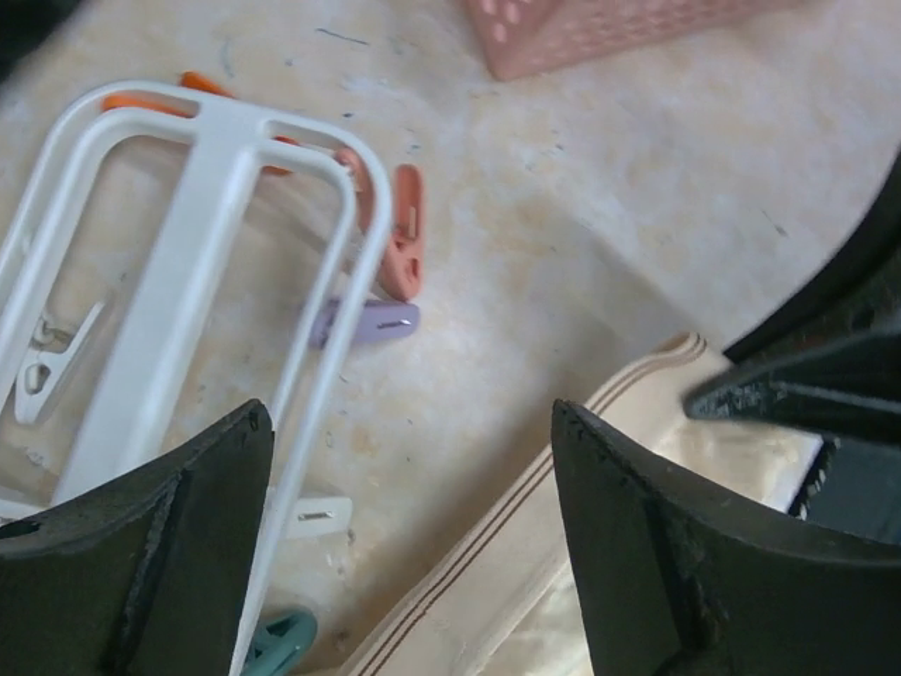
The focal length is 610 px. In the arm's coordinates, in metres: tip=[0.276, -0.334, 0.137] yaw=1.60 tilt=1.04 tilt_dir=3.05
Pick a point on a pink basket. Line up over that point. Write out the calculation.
Pink basket: pixel (539, 34)
Going straight down, the gripper lands at: (353, 425)
Offset right in the image ≈ 0.070 m
Offset up in the image ≈ 0.164 m
Image right, in the arm's axes = (cos(yaw), sin(yaw)) = (cos(1.60), sin(1.60)) = (-0.029, 1.000)
Image up, in the arm's axes = (-sin(yaw), cos(yaw)) = (-1.000, -0.029)
Move = offset right × image right + offset up × image up = 0.070 × (-0.029, 1.000) + 0.164 × (-1.000, -0.029) = (-0.166, 0.065) m
Goal = tip + move = (0.276, -0.334) + (-0.166, 0.065) = (0.110, -0.269) m
Length of the move = √((-0.166)² + 0.065²) = 0.178 m
Already lined up (within 0.02 m)? 0.178 ≥ 0.02, so no
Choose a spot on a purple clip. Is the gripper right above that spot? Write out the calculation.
Purple clip: pixel (386, 317)
Going straight down, the gripper lands at: (353, 425)
Offset right in the image ≈ 0.011 m
Offset up in the image ≈ 0.046 m
Image right, in the arm's axes = (cos(yaw), sin(yaw)) = (cos(1.60), sin(1.60)) = (-0.029, 1.000)
Image up, in the arm's axes = (-sin(yaw), cos(yaw)) = (-1.000, -0.029)
Move = offset right × image right + offset up × image up = 0.011 × (-0.029, 1.000) + 0.046 × (-1.000, -0.029) = (-0.046, 0.010) m
Goal = tip + move = (0.276, -0.334) + (-0.046, 0.010) = (0.230, -0.324) m
Length of the move = √((-0.046)² + 0.010²) = 0.047 m
Lined up (within 0.02 m)? 0.047 ≥ 0.02, so no
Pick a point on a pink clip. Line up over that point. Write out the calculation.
Pink clip: pixel (399, 278)
Going straight down, the gripper lands at: (353, 425)
Offset right in the image ≈ 0.015 m
Offset up in the image ≈ 0.062 m
Image right, in the arm's axes = (cos(yaw), sin(yaw)) = (cos(1.60), sin(1.60)) = (-0.029, 1.000)
Image up, in the arm's axes = (-sin(yaw), cos(yaw)) = (-1.000, -0.029)
Move = offset right × image right + offset up × image up = 0.015 × (-0.029, 1.000) + 0.062 × (-1.000, -0.029) = (-0.062, 0.013) m
Goal = tip + move = (0.276, -0.334) + (-0.062, 0.013) = (0.214, -0.321) m
Length of the move = √((-0.062)² + 0.013²) = 0.063 m
Already lined up (within 0.02 m)? 0.063 ≥ 0.02, so no
